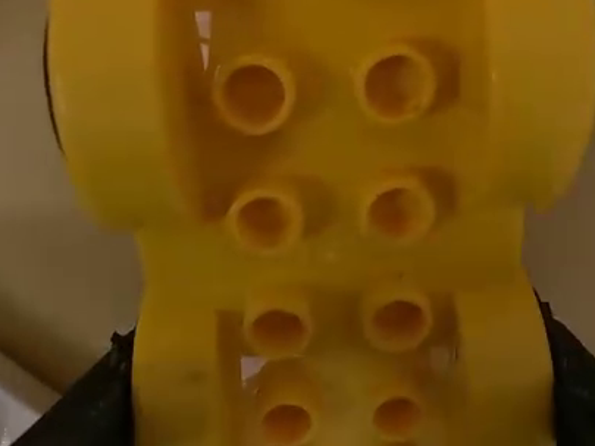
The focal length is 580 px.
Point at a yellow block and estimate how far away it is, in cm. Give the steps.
Location: (325, 72)
Opposite edges: (86, 203), (574, 170)
Apparent size = √((574 - 86)² + (203 - 170)²) = 489 px
True size ≈ 5.2 cm
Distance from the camera = focal length × true size / apparent size = 580 × 5.2 / 489 = 6.2 cm
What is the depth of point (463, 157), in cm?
6.5
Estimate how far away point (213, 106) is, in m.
0.064
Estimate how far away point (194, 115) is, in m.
0.065
